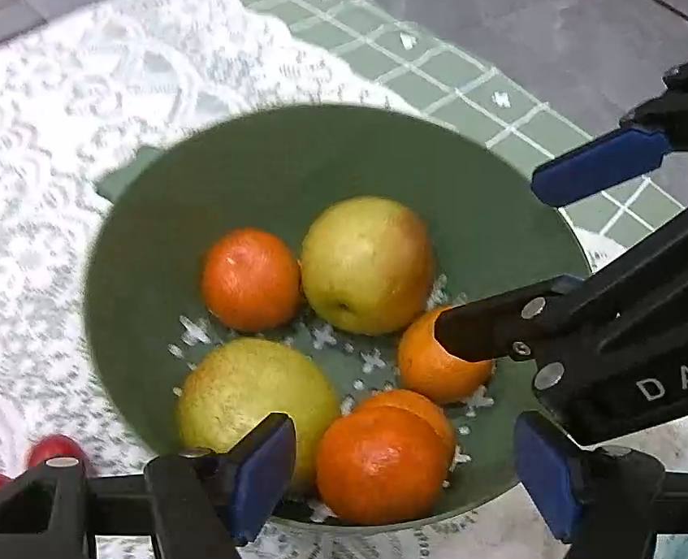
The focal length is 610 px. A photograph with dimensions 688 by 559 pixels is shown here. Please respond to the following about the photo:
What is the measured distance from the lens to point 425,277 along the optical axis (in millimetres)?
270

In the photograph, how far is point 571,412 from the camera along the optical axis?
112 mm

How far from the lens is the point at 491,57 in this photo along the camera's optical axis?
49.71 inches

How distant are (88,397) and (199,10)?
36.1 centimetres

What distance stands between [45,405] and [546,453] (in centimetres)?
23.6

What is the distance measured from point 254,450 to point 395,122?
0.200m

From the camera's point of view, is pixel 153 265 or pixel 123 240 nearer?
pixel 123 240

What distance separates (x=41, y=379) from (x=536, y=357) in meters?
0.238

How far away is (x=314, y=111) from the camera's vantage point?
0.279 meters

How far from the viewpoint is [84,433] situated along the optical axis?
25.5 centimetres

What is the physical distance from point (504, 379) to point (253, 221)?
14.2 centimetres

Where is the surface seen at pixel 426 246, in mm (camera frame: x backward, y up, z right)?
(-274, 15, 38)

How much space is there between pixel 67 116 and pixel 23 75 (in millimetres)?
80

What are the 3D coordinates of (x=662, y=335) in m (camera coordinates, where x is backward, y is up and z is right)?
(-0.098, -0.010, 0.057)

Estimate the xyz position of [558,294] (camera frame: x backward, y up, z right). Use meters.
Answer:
(-0.137, -0.004, 0.051)

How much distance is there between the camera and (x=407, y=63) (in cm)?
45.7

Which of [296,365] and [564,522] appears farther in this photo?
[296,365]

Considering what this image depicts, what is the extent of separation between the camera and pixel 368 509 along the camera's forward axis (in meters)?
0.182

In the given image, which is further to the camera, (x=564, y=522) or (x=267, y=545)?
(x=267, y=545)

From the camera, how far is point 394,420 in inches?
7.68

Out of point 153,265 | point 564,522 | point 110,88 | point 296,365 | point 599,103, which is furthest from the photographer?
point 599,103

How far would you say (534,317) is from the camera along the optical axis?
5.38 inches

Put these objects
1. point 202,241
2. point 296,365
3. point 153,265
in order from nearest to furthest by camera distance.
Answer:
point 296,365 → point 153,265 → point 202,241
